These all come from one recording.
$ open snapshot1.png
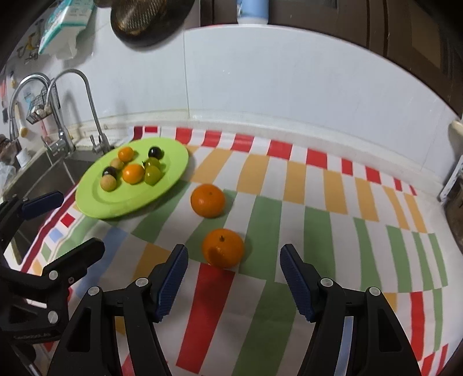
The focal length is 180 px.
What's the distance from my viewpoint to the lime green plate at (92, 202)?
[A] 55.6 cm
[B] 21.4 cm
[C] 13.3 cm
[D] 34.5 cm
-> [B] 21.4 cm
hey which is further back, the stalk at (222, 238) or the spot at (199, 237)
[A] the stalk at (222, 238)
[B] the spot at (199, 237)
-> [B] the spot at (199, 237)
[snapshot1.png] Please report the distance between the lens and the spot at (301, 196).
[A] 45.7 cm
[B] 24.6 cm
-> [B] 24.6 cm
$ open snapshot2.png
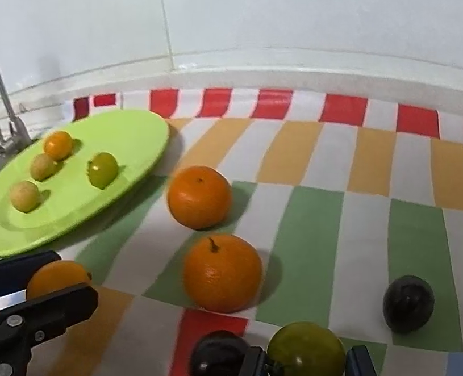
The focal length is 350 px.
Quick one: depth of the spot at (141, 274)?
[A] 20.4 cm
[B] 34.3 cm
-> [A] 20.4 cm
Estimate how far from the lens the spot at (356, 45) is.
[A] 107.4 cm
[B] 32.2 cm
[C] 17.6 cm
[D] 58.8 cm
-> [B] 32.2 cm
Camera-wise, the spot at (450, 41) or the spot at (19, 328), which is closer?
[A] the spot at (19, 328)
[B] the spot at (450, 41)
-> [A] the spot at (19, 328)
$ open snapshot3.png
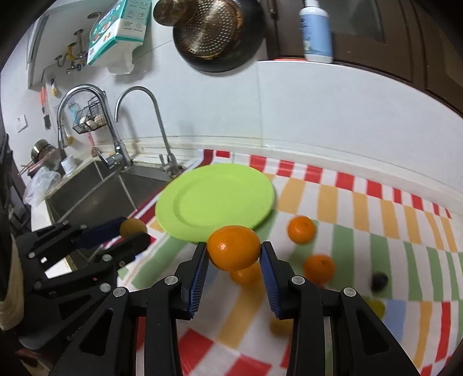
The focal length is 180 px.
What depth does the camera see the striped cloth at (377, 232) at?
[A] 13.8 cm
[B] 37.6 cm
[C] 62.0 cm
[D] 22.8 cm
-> [D] 22.8 cm
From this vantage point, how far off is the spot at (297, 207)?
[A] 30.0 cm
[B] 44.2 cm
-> [A] 30.0 cm
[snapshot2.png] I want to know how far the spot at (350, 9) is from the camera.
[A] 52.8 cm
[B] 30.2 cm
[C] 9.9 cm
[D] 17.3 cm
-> [B] 30.2 cm
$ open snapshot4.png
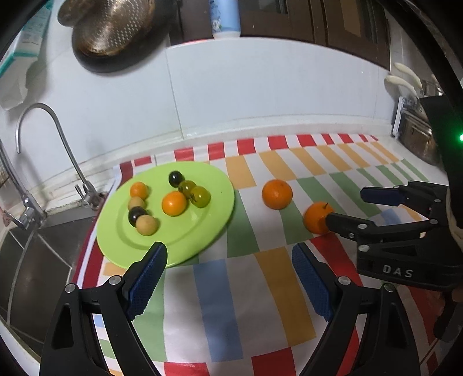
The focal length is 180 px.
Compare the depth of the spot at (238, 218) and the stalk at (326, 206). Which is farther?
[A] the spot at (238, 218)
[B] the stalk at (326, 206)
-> [A] the spot at (238, 218)
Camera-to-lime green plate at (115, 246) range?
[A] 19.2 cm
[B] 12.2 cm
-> [A] 19.2 cm
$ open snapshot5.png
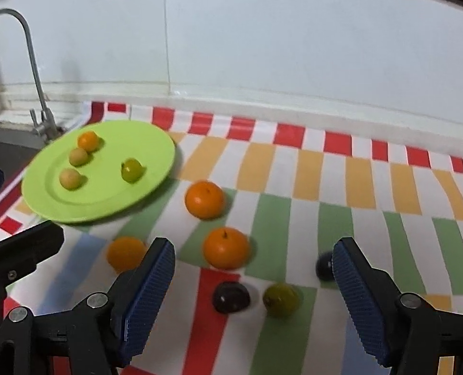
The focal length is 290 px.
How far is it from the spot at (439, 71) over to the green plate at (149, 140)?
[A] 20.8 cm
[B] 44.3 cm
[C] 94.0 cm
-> [B] 44.3 cm
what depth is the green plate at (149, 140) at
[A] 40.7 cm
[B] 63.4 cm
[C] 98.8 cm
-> [A] 40.7 cm
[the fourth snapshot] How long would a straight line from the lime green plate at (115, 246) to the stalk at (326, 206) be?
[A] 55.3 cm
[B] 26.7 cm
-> [B] 26.7 cm
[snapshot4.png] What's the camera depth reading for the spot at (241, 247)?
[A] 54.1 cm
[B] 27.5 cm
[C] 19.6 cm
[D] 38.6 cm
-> [C] 19.6 cm
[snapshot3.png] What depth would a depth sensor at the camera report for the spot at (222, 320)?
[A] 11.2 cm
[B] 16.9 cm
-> [B] 16.9 cm
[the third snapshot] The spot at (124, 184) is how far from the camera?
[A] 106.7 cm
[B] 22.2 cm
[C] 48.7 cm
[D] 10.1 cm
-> [C] 48.7 cm
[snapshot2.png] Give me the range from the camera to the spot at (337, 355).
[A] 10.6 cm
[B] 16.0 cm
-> [A] 10.6 cm
